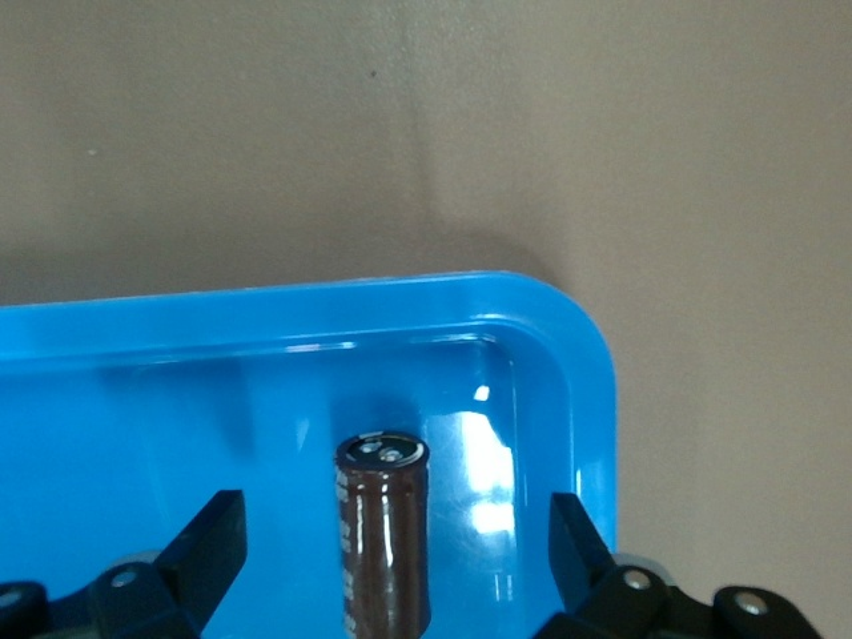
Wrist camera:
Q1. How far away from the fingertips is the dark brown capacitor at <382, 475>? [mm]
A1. 24 mm.

